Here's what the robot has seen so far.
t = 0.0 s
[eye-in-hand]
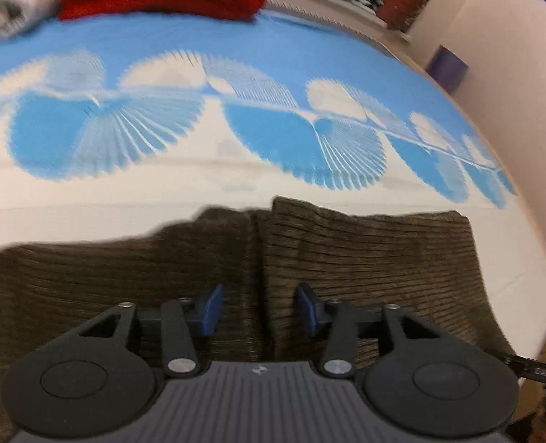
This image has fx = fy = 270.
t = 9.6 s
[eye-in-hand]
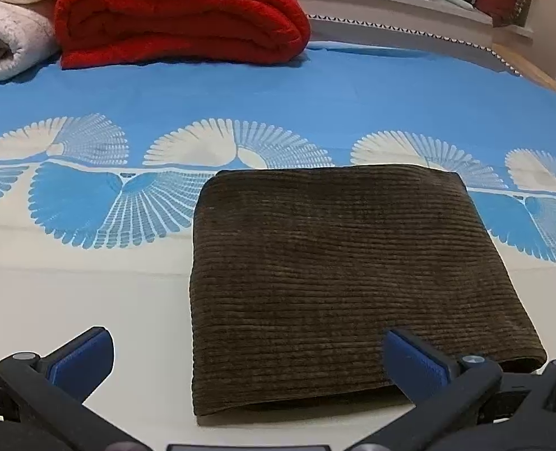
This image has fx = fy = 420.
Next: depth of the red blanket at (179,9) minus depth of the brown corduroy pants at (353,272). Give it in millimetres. The red blanket at (179,9) is farther from the camera than the brown corduroy pants at (353,272) by 417 mm.
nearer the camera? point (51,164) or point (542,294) Of point (51,164) and point (542,294), the lower depth value goes to point (542,294).
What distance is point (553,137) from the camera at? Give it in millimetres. The depth at point (553,137) is 852 mm.
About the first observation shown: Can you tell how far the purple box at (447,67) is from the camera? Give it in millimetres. From the lens, the purple box at (447,67) is about 1015 mm away.
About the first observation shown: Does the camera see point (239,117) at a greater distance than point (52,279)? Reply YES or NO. YES
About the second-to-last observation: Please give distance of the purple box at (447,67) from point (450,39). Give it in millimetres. The purple box at (447,67) and point (450,39) are 226 mm apart.
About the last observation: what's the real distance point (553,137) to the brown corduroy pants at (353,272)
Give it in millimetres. Between point (553,137) and the brown corduroy pants at (353,272), the distance is 812 mm.
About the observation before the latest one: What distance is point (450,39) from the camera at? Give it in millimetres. Looking through the camera, point (450,39) is about 972 mm away.
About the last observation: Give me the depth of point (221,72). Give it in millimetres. Point (221,72) appears at a camera distance of 895 mm.
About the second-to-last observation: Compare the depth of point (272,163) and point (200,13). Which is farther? As for point (272,163) and point (200,13), the farther away is point (200,13).
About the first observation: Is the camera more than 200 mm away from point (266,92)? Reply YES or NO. YES
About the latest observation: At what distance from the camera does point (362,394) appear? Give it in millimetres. The distance from the camera to point (362,394) is 335 mm.
